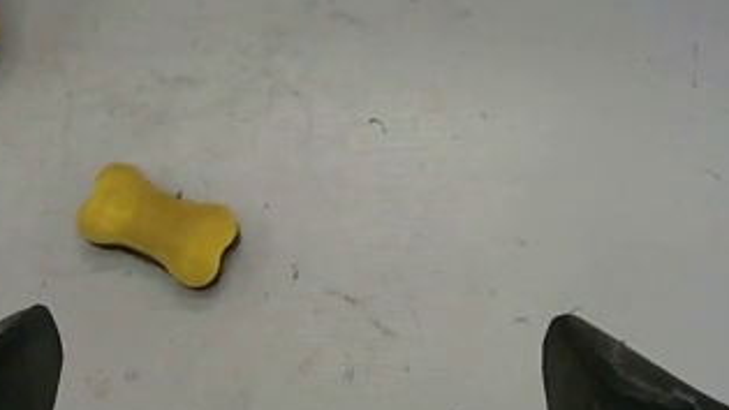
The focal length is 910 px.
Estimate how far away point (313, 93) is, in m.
0.45
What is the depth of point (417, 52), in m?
0.46
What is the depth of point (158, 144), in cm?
44.9
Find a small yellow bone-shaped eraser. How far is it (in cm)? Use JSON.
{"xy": [183, 235], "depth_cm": 41.7}
